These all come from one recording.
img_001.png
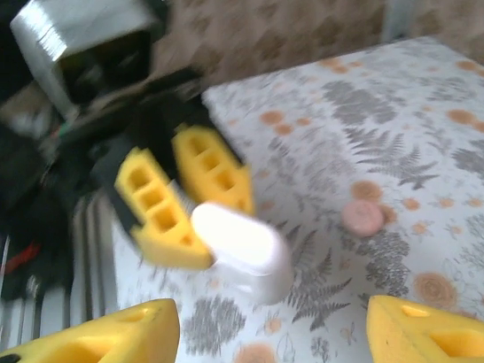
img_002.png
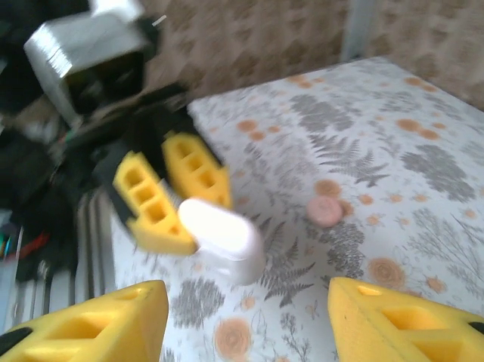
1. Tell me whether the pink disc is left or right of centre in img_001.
right
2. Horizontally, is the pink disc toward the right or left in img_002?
right
